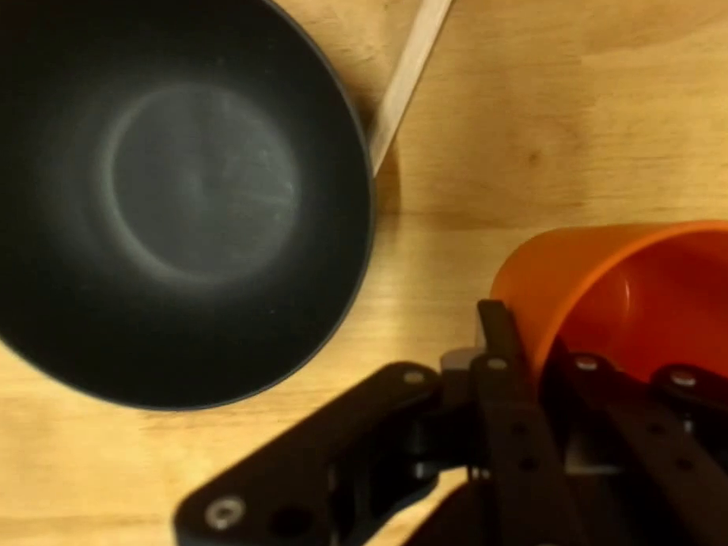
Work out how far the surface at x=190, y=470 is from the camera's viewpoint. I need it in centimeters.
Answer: About 32.4 cm.
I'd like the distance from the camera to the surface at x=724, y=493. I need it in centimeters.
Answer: Approximately 7.6 cm.
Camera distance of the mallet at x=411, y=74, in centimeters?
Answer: Roughly 25.0 cm from the viewpoint.
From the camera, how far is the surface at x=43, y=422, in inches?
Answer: The depth is 12.8 in.
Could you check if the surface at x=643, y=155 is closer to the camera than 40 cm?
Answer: yes
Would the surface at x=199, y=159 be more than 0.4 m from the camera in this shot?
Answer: no
